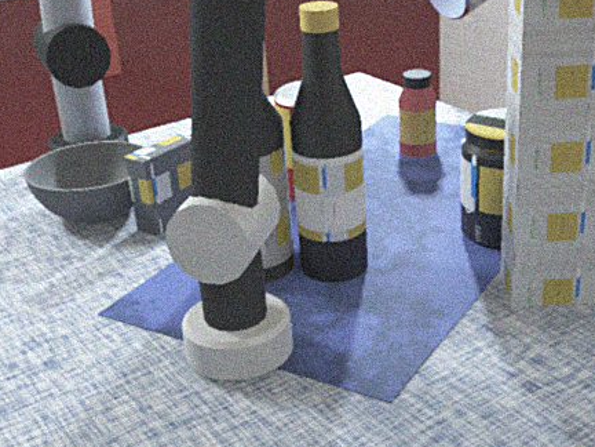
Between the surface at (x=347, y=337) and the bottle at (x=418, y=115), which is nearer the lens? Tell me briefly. The surface at (x=347, y=337) is the nearer one.
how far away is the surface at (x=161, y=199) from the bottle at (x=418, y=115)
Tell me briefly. The distance is about 30.1 cm.
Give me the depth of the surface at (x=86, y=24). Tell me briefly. Somewhere near 101.6 cm.
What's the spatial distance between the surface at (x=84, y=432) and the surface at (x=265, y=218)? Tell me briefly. Roughly 19.3 cm in a straight line.
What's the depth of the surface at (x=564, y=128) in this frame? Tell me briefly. Somewhere near 68.3 cm.
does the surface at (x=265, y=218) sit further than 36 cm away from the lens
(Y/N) Y
